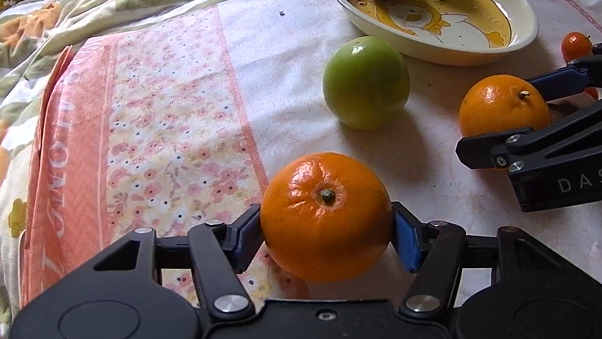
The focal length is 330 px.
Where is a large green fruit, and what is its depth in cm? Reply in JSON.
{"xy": [366, 81], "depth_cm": 17.6}
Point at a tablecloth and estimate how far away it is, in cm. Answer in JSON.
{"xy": [289, 61], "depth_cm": 24.3}
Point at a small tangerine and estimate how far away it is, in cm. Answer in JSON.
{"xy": [576, 45], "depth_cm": 23.5}
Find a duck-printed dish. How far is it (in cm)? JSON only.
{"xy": [524, 26], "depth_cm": 24.3}
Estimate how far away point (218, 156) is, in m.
0.19
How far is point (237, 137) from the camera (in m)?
0.20
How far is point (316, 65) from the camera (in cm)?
23.9
